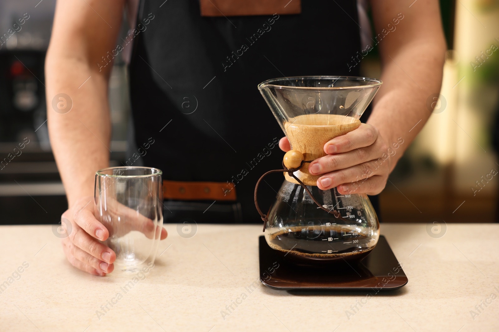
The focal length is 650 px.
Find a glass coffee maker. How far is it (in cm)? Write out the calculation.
Location: (299, 192)
Opposite edges: (314, 76), (320, 263)
Size in the image = √((320 - 314)² + (263 - 76)²) = 187 px
Actual size ≈ 20.6 cm
Distance = focal length · actual size / size in the image = 650 · 20.6 / 187 = 71.6 cm
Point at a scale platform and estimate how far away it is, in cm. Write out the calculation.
Location: (334, 275)
Opposite edges: (260, 271), (404, 273)
Size in the image = √((404 - 260)² + (273 - 271)²) = 144 px
Actual size ≈ 15.9 cm
Distance = focal length · actual size / size in the image = 650 · 15.9 / 144 = 71.8 cm
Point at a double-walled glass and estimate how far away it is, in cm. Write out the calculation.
Location: (130, 213)
Opposite edges: (126, 166), (136, 271)
Size in the image = √((136 - 126)² + (271 - 166)²) = 105 px
Actual size ≈ 11.9 cm
Distance = focal length · actual size / size in the image = 650 · 11.9 / 105 = 73.7 cm
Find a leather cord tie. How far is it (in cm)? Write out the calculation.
Location: (301, 183)
Opposite edges: (257, 183), (344, 219)
Size in the image = √((344 - 257)² + (219 - 183)²) = 94 px
Actual size ≈ 10.2 cm
Distance = focal length · actual size / size in the image = 650 · 10.2 / 94 = 70.5 cm
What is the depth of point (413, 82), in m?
0.937
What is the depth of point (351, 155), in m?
0.712
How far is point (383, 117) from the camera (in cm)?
86.7
